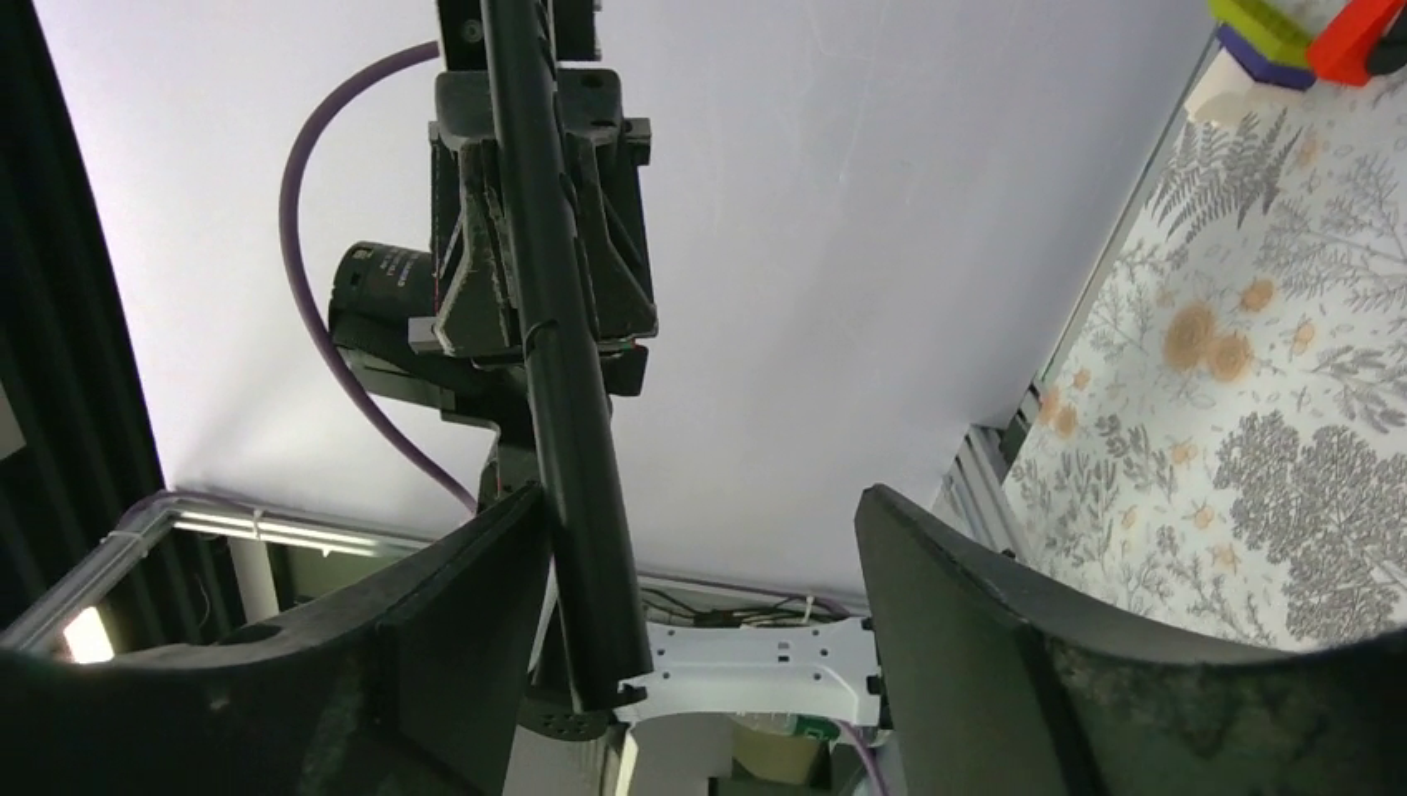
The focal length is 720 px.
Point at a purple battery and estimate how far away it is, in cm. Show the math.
Pixel: (1273, 73)
Opposite edges: (1217, 38), (1306, 88)
Apparent span = sqrt((1306 - 1217)**2 + (88 - 38)**2) = 102 px
Real span ~ 5.9 cm
Distance from the camera = focal length * real span / apparent span = 720 * 5.9 / 102 = 41.6 cm
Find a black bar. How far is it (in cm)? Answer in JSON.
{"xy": [603, 617], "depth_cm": 11.6}
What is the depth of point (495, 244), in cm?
16.8
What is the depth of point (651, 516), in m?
0.873
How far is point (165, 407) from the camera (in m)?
0.815
